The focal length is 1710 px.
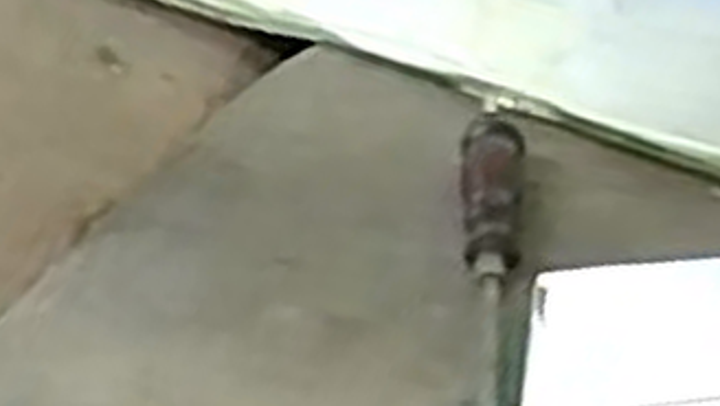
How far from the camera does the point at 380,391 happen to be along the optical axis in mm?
584

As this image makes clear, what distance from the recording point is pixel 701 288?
509mm

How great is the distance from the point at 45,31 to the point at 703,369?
530 mm

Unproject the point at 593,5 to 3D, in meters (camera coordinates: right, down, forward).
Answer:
(0.100, -0.085, 0.739)

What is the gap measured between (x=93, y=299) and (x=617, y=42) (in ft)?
0.84

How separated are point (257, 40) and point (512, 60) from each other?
0.16 m

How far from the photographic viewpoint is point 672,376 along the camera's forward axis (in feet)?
1.54

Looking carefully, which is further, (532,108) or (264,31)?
(264,31)

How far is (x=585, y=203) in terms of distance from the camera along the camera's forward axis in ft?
2.31

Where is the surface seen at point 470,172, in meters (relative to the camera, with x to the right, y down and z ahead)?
(0.045, -0.013, 0.699)

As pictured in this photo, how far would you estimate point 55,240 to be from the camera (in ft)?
2.29

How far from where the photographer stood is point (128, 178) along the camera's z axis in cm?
73.5

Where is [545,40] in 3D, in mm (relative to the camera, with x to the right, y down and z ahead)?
(81, -71, 747)

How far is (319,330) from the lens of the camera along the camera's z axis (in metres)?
0.61

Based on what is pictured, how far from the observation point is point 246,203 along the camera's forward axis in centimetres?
69.6

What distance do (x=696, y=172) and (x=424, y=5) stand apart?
153 mm

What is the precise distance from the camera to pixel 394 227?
677 millimetres

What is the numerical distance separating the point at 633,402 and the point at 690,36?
29.7cm

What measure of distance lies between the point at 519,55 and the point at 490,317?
17.2 cm
